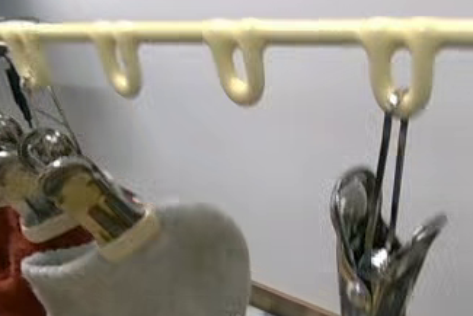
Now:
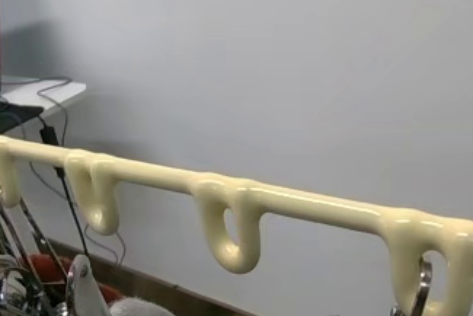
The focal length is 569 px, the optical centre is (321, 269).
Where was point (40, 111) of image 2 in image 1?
[7, 51]
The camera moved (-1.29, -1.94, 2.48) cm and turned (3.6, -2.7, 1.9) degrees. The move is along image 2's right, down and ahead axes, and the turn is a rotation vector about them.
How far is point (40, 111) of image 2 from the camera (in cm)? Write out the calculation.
Match in image 1: (7, 51)
Lens distortion: too large to triangulate
Depth ≈ 92.1 cm
